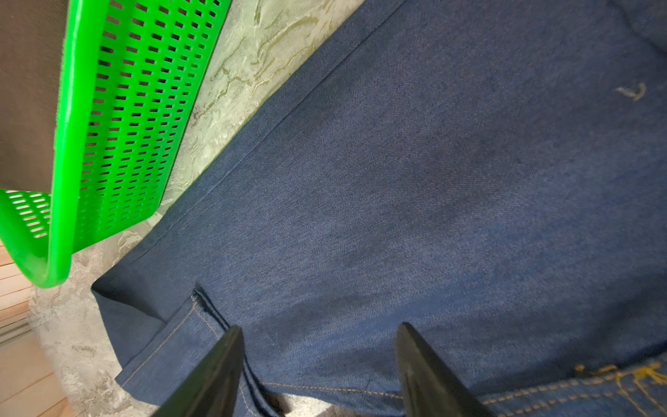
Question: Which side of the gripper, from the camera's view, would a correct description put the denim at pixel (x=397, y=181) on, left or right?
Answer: Right.

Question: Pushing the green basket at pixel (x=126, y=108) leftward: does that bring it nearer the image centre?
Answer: No.

